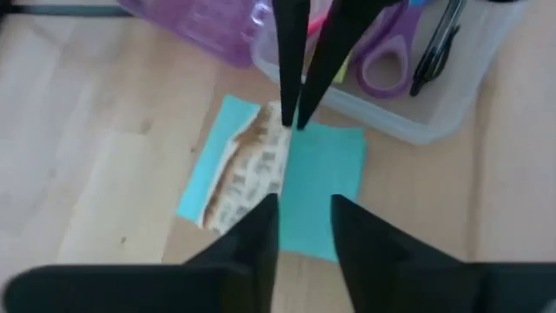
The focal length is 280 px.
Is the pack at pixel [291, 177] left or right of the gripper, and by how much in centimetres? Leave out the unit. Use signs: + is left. 0.3
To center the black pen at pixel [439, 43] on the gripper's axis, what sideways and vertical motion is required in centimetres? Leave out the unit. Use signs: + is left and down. -9.4, -6.4
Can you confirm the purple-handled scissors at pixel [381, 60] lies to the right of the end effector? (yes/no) Yes
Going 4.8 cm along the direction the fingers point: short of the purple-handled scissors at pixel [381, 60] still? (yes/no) Yes
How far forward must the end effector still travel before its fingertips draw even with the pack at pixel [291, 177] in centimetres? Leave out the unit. 7.1
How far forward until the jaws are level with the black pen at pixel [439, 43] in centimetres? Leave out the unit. 10.3
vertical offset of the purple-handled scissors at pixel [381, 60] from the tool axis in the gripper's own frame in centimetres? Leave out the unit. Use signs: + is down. -5.3
